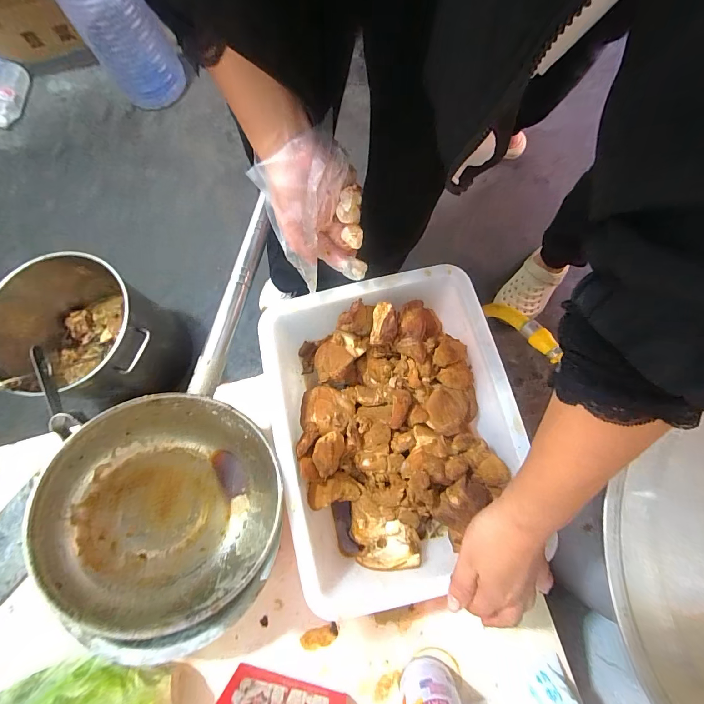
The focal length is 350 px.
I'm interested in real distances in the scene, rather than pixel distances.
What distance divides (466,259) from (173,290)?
0.94 metres

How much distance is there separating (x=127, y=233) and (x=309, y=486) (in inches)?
44.85

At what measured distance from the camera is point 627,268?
17.0cm

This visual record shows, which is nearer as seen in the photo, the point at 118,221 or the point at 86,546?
the point at 86,546

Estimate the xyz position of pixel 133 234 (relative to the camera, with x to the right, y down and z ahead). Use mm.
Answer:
(-691, -372, 1149)

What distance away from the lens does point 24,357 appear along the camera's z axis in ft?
2.80

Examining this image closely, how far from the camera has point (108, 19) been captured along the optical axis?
1043mm

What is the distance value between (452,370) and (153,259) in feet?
3.51

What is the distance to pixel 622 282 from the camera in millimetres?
173

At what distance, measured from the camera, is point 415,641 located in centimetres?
39.2

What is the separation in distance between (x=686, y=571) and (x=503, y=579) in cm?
12.4

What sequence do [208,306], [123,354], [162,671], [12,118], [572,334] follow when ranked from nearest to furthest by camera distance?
[572,334] → [162,671] → [123,354] → [208,306] → [12,118]

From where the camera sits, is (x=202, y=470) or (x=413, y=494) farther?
(x=202, y=470)

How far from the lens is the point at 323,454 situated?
368 millimetres

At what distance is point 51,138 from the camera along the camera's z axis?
4.089 feet

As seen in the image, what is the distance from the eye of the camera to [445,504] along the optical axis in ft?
1.21

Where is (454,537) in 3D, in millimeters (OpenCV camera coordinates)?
(110, 197, 370)

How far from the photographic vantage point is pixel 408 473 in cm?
37.7

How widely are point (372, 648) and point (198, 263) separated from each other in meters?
1.08

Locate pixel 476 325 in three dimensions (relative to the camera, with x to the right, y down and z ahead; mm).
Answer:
(140, -29, 387)

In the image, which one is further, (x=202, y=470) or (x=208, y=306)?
(x=208, y=306)

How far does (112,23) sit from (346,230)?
1288mm

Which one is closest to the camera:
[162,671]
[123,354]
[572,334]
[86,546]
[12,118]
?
[572,334]
